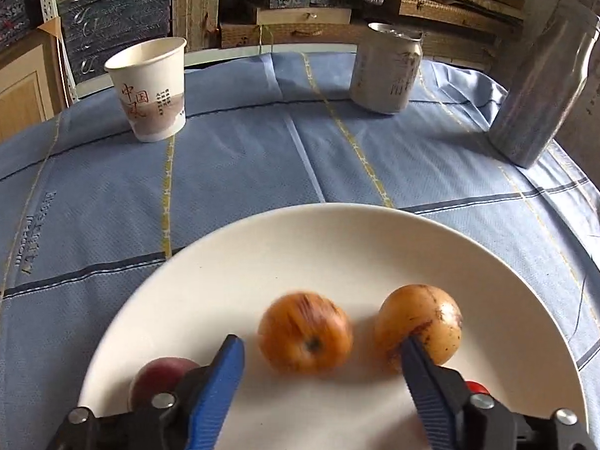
Width of the speckled orange-brown fruit at <305, 335> greater than 9 cm? (Y/N)
N
which one closer to camera, the paper cup or the speckled orange-brown fruit at <305, 335>?
the speckled orange-brown fruit
